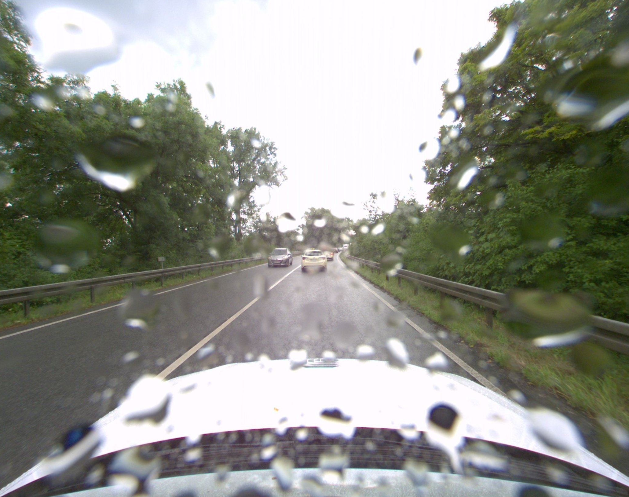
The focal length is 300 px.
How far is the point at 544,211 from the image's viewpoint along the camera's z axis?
6542 mm

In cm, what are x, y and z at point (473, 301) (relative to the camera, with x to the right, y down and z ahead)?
(295, 96, 556)

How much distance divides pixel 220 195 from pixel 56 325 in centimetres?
1400

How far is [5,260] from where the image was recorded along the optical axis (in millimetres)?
8339

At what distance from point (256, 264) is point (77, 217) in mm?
17161

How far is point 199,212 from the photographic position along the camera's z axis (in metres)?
22.0

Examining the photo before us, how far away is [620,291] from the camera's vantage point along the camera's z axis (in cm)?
517

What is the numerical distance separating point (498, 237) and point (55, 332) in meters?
9.88

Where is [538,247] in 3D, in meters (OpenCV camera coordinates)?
(4.49, -0.02, 6.01)

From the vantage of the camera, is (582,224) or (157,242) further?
(157,242)

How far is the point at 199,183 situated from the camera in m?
21.3

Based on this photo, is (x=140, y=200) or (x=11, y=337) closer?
(x=11, y=337)

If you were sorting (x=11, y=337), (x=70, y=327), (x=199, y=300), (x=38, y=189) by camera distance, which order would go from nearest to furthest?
(x=11, y=337) → (x=70, y=327) → (x=199, y=300) → (x=38, y=189)

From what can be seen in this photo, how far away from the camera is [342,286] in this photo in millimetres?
12031

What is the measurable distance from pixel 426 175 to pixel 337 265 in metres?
14.8

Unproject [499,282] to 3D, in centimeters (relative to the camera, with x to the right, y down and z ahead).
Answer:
(433, 79, 704)

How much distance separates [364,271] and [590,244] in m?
12.2

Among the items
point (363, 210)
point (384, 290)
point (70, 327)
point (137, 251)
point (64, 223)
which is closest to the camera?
point (70, 327)

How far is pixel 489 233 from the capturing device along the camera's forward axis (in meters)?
7.56

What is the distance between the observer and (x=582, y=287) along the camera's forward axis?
547 cm

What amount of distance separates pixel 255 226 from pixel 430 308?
178 feet

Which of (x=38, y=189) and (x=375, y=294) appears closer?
(x=375, y=294)

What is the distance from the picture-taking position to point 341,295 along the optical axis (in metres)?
9.64
